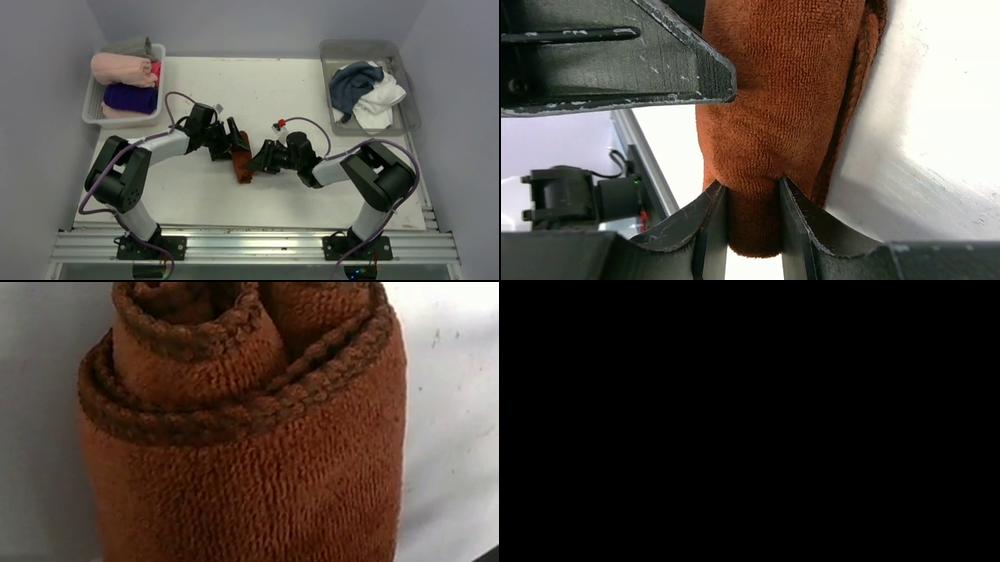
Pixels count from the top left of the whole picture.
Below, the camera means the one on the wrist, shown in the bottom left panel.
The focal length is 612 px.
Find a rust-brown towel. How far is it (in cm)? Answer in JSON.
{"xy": [247, 531], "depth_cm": 11.2}
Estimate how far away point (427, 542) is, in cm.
30.1
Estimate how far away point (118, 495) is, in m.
0.113
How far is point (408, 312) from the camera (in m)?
0.213
